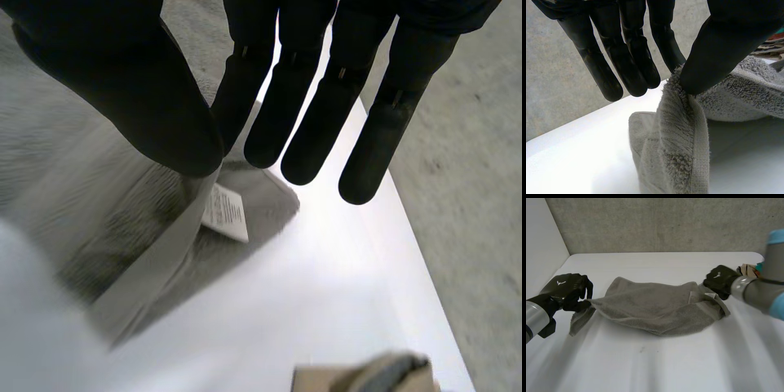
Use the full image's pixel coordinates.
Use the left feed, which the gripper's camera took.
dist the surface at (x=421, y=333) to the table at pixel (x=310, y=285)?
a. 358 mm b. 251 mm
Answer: b
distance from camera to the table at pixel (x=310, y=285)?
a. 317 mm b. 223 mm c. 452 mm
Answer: a
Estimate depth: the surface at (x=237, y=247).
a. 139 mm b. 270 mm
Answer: b
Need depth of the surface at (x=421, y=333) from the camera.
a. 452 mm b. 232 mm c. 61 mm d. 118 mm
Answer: a
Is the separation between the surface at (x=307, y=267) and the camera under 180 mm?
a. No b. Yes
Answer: a
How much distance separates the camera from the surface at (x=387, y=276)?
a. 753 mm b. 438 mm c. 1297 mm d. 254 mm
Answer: b
